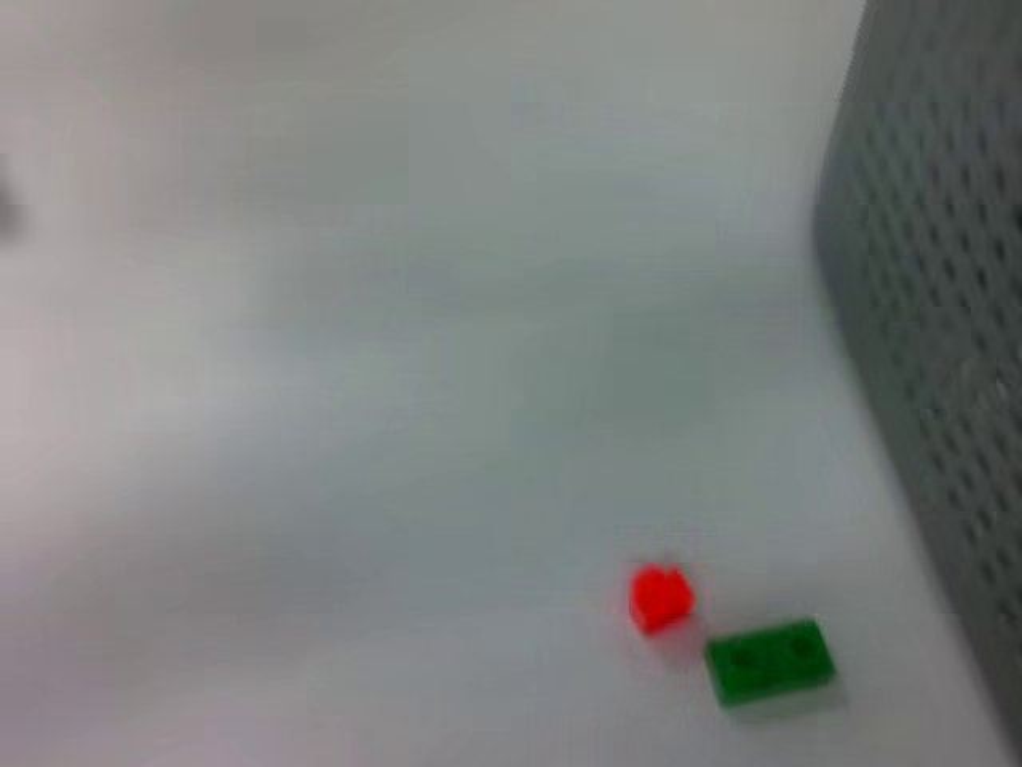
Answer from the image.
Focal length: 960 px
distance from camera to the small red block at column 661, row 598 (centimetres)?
28.1 centimetres.

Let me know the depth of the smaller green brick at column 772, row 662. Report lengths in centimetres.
27.4 centimetres.

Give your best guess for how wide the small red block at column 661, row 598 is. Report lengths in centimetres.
1.8 centimetres.

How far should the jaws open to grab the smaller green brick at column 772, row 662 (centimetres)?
1.8 centimetres.

